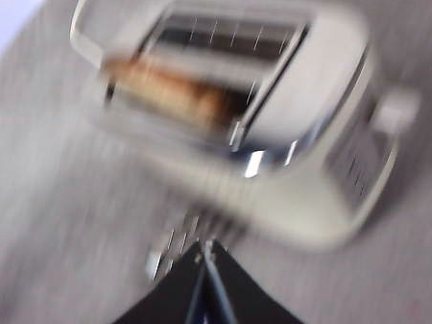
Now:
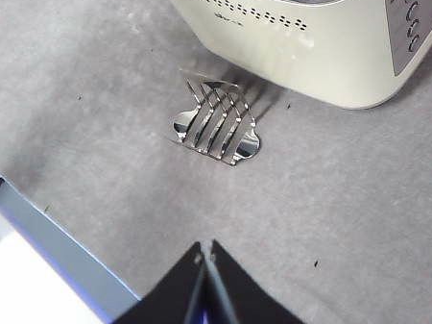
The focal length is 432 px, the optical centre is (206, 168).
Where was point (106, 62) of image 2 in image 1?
[82, 194]
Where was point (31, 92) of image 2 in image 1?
[8, 225]
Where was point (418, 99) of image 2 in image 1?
[380, 235]
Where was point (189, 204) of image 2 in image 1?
out of view
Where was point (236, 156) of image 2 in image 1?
hidden
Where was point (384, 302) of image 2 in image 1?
out of view
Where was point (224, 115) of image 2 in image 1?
hidden
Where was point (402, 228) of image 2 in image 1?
out of view
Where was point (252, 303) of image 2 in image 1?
on the gripper
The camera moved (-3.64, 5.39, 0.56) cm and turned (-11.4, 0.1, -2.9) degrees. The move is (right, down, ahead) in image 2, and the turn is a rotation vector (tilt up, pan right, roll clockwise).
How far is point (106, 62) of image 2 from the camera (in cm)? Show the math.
In image 1: (82, 194)
Lens distortion: small
Without the rotation = (82, 194) rotated by (11.4, -0.1, 2.9) degrees = (81, 101)
Disparity in y = 101 - 62 = 39 px
Pixels from centre = 101 - 168 = -67 px
Depth = (focal length × move down - pixels from centre × move ahead) / disparity = (432 × 5.39 - (-67) × 0.56) / 39 = (2328.48 - (-37.52)) / 39 = 2366 / 39 = 60.7 cm
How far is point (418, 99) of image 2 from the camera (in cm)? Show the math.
In image 1: (380, 235)
Lens distortion: small
Without the rotation = (380, 235) rotated by (11.4, -0.1, 2.9) degrees = (376, 157)
Disparity in y = 157 - 99 = 58 px
Pixels from centre = 157 - 168 = -11 px
Depth = (focal length × move down - pixels from centre × move ahead) / disparity = (432 × 5.39 - (-11) × 0.56) / 58 = (2328.48 - (-6.16)) / 58 = 2334.64 / 58 = 40.3 cm
